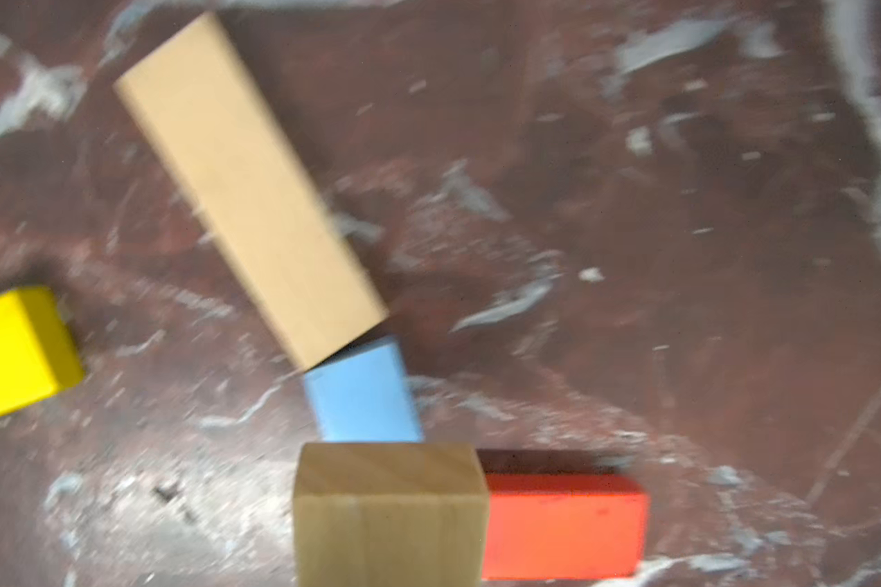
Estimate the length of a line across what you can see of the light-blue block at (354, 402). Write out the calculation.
Real size ≈ 2.9 cm
Edge pixels: (315, 414), (407, 388)
Apparent size = √((407 − 315)² + (414 − 388)²) = 96 px
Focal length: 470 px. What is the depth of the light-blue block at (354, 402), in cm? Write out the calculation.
Depth = focal length × real size / apparent size = 470 × 2.9 / 96 = 14.2 cm
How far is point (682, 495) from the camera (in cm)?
16.9
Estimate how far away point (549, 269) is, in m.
0.153
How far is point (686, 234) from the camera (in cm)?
15.2
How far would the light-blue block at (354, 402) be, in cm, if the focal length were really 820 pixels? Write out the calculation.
Depth = focal length × real size / apparent size = 820 × 2.9 / 96 = 24.8 cm
